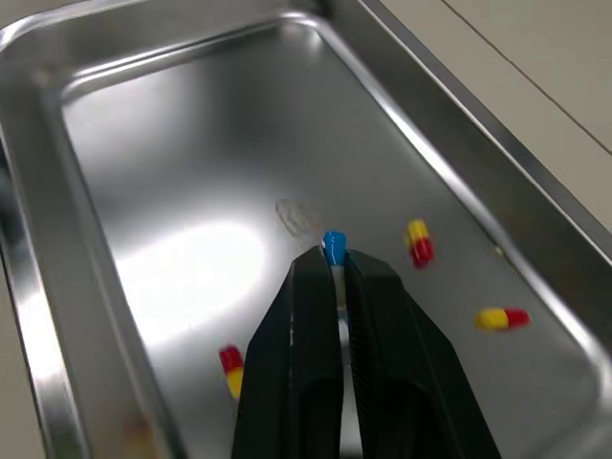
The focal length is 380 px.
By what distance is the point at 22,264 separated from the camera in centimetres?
13.3

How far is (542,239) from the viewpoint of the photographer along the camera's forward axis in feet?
0.54

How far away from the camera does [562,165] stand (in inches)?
8.03

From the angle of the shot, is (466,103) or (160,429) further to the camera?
(466,103)

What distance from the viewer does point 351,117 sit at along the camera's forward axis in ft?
0.68

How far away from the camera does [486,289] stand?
0.17 m

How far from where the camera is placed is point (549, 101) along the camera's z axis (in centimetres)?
22.6

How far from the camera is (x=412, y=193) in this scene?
0.616ft

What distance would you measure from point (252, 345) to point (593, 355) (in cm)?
15.9

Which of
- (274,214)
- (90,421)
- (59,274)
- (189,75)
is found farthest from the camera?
(189,75)

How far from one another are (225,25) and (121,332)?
7.07 inches

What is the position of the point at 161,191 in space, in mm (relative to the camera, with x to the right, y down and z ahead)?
(-70, -19, 177)

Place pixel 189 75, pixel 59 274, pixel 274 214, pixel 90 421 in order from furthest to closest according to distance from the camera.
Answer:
pixel 189 75 → pixel 274 214 → pixel 59 274 → pixel 90 421

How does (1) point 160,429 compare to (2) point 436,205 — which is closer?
(1) point 160,429

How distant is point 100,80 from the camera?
204 millimetres

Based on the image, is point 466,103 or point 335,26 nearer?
point 466,103

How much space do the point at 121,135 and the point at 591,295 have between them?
230 millimetres

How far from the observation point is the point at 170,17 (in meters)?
0.20

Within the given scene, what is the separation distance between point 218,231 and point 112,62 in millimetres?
121

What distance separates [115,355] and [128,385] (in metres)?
0.01

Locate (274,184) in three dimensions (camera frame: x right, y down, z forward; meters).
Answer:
(-0.016, -0.023, 0.184)

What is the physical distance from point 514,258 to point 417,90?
9.9 centimetres

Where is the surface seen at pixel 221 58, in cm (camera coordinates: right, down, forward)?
(-5.1, -10.3, 22.1)
